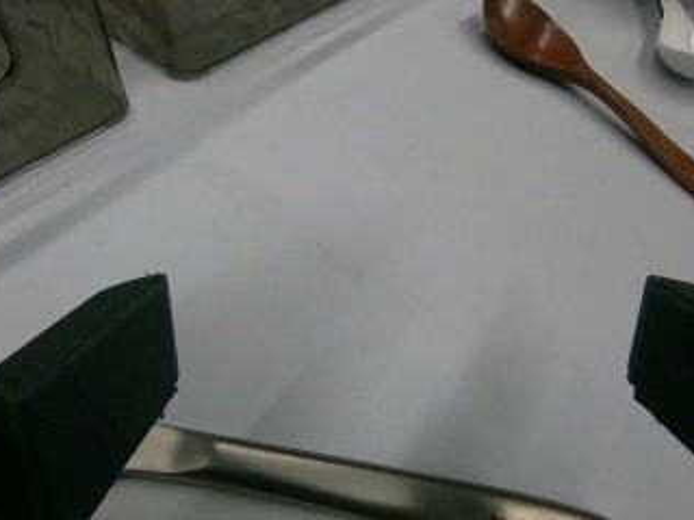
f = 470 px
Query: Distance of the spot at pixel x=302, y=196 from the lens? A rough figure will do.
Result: around 7 inches
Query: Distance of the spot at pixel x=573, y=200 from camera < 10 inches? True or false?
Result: true
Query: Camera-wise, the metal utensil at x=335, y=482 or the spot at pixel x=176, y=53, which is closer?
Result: the metal utensil at x=335, y=482
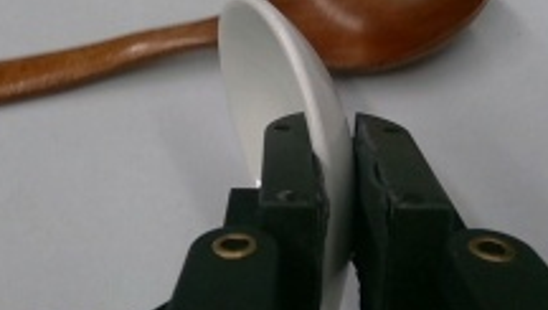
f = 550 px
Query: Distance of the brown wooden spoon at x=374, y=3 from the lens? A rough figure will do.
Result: around 6 inches
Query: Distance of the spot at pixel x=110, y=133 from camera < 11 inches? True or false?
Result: true
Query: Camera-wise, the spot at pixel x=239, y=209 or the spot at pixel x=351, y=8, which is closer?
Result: the spot at pixel x=239, y=209
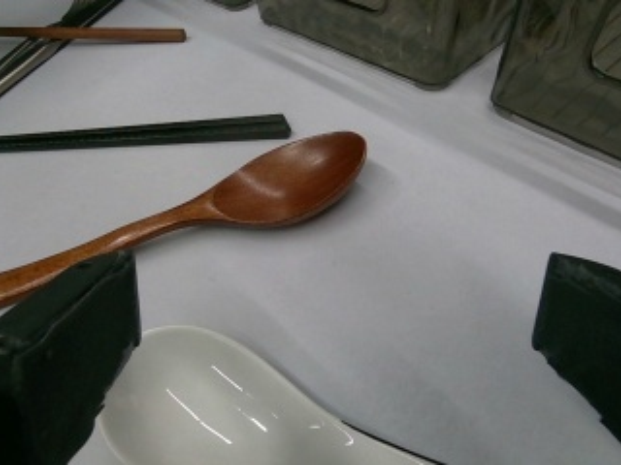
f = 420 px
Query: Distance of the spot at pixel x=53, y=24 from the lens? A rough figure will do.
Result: around 13 inches
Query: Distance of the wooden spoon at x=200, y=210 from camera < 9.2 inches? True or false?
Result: true
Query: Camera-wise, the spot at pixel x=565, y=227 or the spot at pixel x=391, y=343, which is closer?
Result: the spot at pixel x=391, y=343
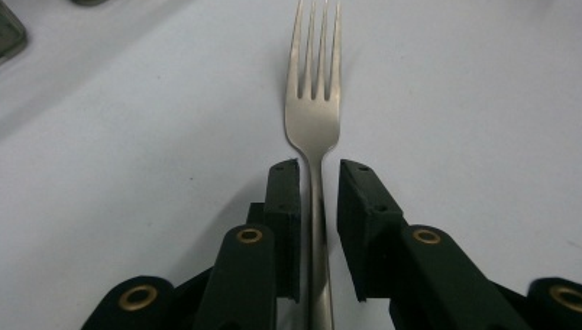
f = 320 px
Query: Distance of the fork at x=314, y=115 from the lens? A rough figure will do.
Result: around 5 inches
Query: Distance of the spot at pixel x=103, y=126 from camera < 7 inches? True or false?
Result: true
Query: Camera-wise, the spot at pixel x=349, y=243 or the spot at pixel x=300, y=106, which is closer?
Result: the spot at pixel x=349, y=243
